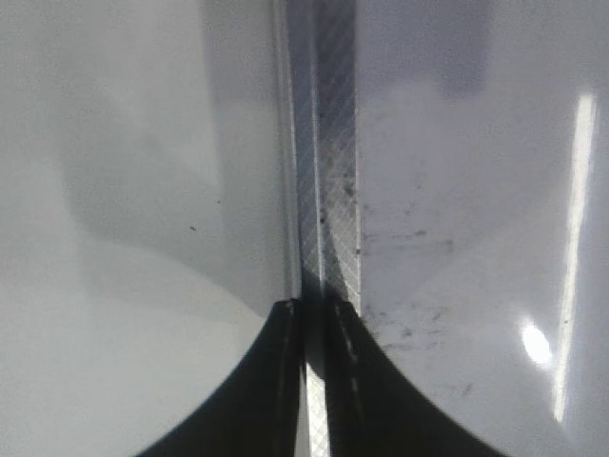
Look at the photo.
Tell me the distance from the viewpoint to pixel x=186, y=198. 0.11 m.
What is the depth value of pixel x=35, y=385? 0.12 m.
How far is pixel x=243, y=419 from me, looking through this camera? 0.07 m.
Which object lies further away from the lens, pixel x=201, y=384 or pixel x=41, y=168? Pixel x=201, y=384.
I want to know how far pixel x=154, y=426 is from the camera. 0.13 m.
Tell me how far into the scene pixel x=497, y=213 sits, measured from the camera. 0.12 m.
